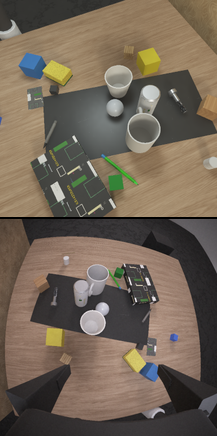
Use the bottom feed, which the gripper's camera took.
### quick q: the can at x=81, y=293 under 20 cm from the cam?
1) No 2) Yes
1) No

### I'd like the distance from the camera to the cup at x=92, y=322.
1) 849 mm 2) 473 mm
2) 473 mm

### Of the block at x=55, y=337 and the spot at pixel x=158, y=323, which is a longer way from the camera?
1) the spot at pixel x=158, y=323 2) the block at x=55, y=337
1) the spot at pixel x=158, y=323

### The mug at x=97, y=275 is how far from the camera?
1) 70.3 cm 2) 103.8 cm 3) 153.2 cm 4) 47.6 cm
4) 47.6 cm

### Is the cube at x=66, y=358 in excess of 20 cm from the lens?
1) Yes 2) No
1) Yes

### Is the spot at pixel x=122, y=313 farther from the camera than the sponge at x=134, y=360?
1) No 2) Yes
2) Yes

